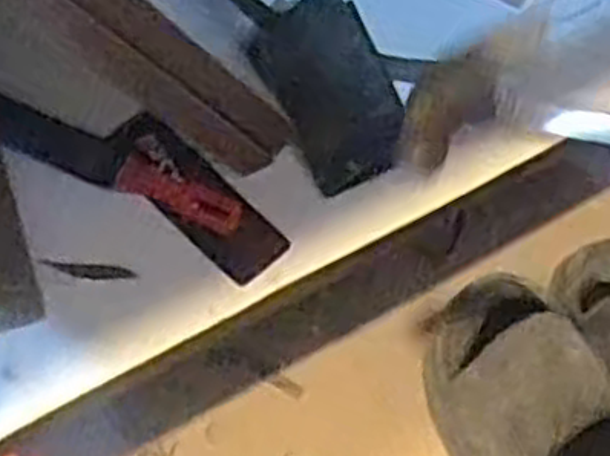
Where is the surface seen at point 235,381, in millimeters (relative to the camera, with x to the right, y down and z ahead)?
(-49, 110, 778)

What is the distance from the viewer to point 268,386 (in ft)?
2.548

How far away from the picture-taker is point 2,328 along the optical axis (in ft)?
2.006

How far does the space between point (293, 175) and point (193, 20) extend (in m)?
0.118

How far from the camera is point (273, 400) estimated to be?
771 millimetres

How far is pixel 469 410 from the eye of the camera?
0.704 m

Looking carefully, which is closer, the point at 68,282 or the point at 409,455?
the point at 68,282

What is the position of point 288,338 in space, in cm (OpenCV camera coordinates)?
(-1.1, 8.0, 78.7)

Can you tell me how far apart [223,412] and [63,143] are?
0.744 feet

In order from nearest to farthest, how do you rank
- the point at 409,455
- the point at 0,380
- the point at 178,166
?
the point at 0,380 < the point at 178,166 < the point at 409,455

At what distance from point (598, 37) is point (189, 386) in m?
0.373

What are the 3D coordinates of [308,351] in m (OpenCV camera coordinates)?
(0.003, 0.089, 0.788)

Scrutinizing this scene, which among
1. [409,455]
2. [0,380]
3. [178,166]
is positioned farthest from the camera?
[409,455]

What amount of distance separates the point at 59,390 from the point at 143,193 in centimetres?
12.7

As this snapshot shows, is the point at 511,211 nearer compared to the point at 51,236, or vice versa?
the point at 51,236

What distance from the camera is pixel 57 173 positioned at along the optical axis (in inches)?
25.65

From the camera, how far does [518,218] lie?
2.686 ft

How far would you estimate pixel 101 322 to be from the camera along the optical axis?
0.622 metres

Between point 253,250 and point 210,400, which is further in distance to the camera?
point 210,400

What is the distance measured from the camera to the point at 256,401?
77.0 centimetres

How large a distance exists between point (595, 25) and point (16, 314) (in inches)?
16.40

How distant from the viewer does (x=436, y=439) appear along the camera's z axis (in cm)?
75.6

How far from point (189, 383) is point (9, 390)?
0.193 metres
